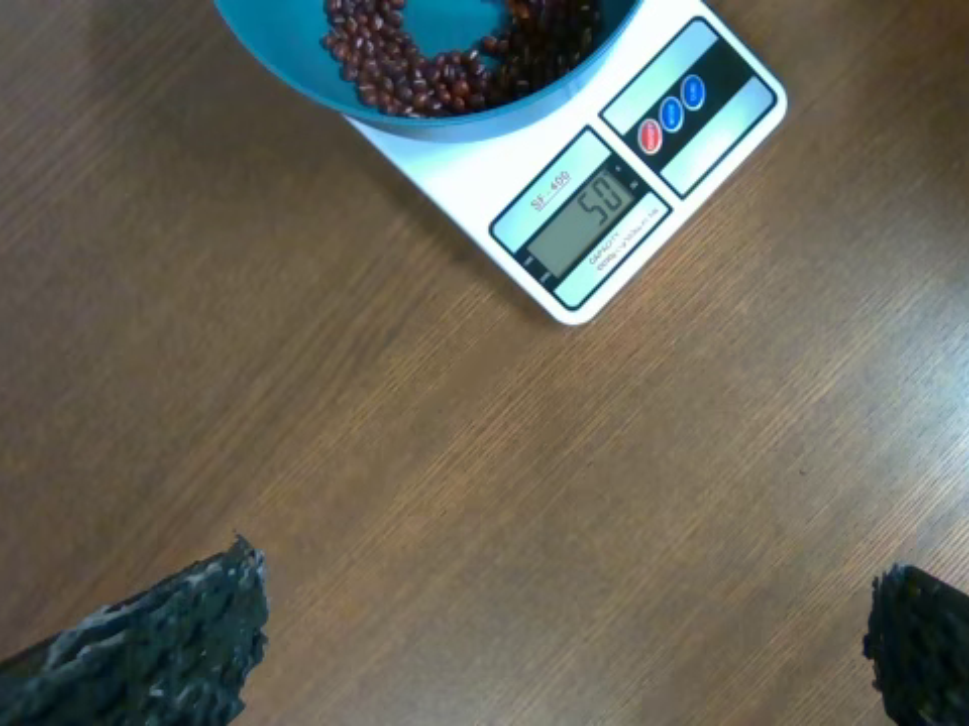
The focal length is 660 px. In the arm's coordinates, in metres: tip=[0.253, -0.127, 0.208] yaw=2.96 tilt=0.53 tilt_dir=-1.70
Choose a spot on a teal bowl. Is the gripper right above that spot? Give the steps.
Teal bowl: at (283, 39)
Spot straight below the gripper: (588, 469)
Error right in the image ≈ -0.117 m
Error up in the image ≈ 0.168 m
Image right, in the arm's axes = (cos(yaw), sin(yaw)) = (cos(2.96), sin(2.96)) = (-0.984, 0.181)
Image up, in the arm's axes = (-sin(yaw), cos(yaw)) = (-0.181, -0.984)
Move = error right * image right + error up * image up = -0.117 * (-0.984, 0.181) + 0.168 * (-0.181, -0.984) = (0.085, -0.186) m
Goal = tip + move = (0.253, -0.127) + (0.085, -0.186) = (0.338, -0.313) m
Distance to move = sqrt(0.085^2 + (-0.186)^2) = 0.205 m
Lined up (within 0.02 m)? 0.205 >= 0.02, so no
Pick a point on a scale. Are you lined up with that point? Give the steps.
Scale: at (570, 194)
Spot straight below the gripper: (588, 469)
Error right in the image ≈ -0.009 m
Error up in the image ≈ 0.126 m
Image right, in the arm's axes = (cos(yaw), sin(yaw)) = (cos(2.96), sin(2.96)) = (-0.984, 0.181)
Image up, in the arm's axes = (-sin(yaw), cos(yaw)) = (-0.181, -0.984)
Move = error right * image right + error up * image up = -0.009 * (-0.984, 0.181) + 0.126 * (-0.181, -0.984) = (-0.014, -0.126) m
Goal = tip + move = (0.253, -0.127) + (-0.014, -0.126) = (0.239, -0.253) m
Distance to move = sqrt((-0.014)^2 + (-0.126)^2) = 0.127 m
Lined up (within 0.02 m)? 0.127 >= 0.02, so no
